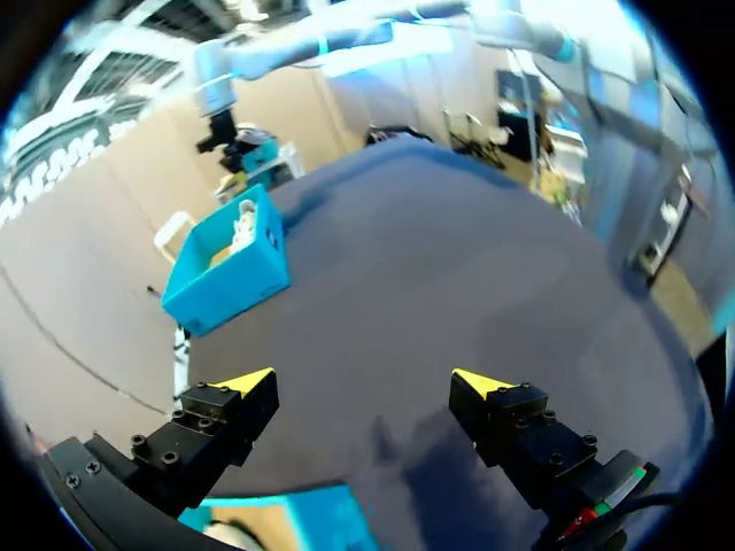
Input: Tell me which of point x=454, y=472 and point x=218, y=307 sits nearer to the lens.
Output: point x=454, y=472
Input: Between point x=532, y=270 and point x=252, y=94, how far is it? Spell it out.
Output: two hundred forty-seven centimetres
Input: Depth difference? point x=252, y=94 vs. point x=210, y=375. Spell it out.
Output: one hundred fourteen centimetres
Input: Find the difference in distance from the camera, point x=170, y=264 versus point x=401, y=218. Spell it out.
Output: one hundred thirty-eight centimetres
Input: How far does the camera sit from point x=532, y=270? Spell it out.
Output: thirty-six centimetres
